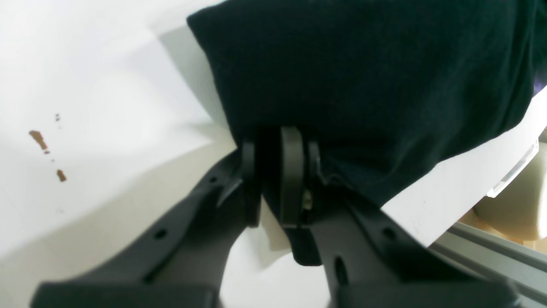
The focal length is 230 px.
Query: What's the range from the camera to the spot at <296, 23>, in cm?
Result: Approximately 10.2 cm.
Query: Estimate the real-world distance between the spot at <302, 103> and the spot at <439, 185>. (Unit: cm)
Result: Approximately 14.1 cm.
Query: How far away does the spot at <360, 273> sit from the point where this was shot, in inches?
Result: Approximately 2.5 in.
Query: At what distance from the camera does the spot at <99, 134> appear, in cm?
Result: Approximately 10.2 cm.
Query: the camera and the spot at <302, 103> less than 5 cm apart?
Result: No.
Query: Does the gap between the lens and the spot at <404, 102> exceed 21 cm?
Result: No.
